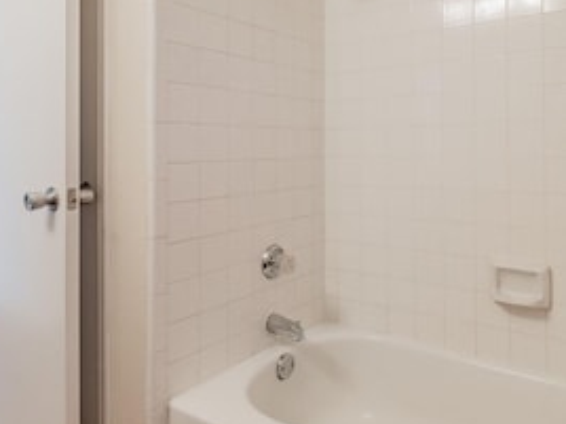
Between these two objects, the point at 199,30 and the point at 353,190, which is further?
the point at 353,190

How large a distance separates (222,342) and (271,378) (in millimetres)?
203

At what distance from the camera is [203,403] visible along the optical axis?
57.0 inches

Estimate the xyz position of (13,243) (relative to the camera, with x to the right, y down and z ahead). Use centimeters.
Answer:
(-77, 8, 154)

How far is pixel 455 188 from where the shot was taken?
171 cm

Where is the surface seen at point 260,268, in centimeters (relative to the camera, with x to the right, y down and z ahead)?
(-6, 18, 175)

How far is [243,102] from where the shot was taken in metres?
1.62

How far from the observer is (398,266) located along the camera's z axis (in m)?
1.88

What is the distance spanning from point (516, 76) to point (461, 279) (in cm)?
69

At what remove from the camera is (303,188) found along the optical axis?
6.29 feet

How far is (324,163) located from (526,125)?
2.50 feet

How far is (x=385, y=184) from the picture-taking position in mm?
1873

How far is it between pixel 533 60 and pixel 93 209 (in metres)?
1.41

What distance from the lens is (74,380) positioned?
1435 millimetres

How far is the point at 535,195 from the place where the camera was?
1.55m

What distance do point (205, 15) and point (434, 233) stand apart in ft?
3.43

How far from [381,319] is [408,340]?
0.13 meters

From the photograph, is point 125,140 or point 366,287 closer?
point 125,140

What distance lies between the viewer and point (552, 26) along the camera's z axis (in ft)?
4.76

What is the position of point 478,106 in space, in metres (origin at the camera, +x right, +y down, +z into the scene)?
(0.65, -0.36, 1.63)

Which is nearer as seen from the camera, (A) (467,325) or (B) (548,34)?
(B) (548,34)
